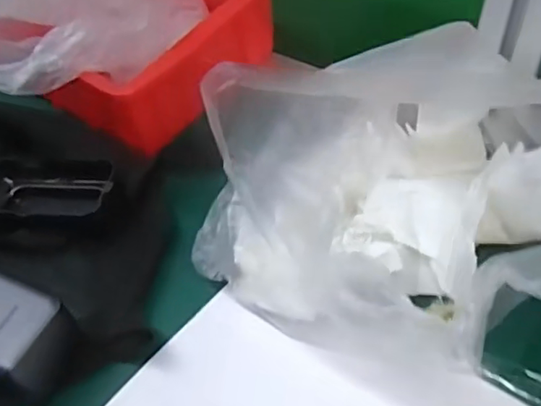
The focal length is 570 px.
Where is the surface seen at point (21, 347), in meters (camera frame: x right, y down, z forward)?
(-0.136, 0.079, 0.300)

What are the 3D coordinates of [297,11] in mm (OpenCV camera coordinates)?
(55, -392, 1259)

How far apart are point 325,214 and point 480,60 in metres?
0.117

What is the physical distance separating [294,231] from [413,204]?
0.070 meters

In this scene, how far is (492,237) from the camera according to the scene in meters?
0.325

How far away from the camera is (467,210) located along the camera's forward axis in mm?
329

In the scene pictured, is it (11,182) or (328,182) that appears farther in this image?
(11,182)

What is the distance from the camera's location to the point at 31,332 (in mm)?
304

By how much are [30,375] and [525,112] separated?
0.306m

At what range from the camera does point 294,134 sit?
1.119 feet

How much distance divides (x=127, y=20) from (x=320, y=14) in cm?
89.1

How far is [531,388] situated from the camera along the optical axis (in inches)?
11.95

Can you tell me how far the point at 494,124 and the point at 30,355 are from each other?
0.932 ft

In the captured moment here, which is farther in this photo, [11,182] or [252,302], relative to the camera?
[11,182]

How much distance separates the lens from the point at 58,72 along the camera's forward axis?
0.370 meters

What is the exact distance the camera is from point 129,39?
432 mm

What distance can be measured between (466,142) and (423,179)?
0.098 ft

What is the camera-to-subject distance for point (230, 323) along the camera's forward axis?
34.1 cm

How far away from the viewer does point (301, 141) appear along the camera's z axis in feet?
1.122

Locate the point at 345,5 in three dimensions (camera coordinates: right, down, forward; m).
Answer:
(0.152, -0.398, 1.247)
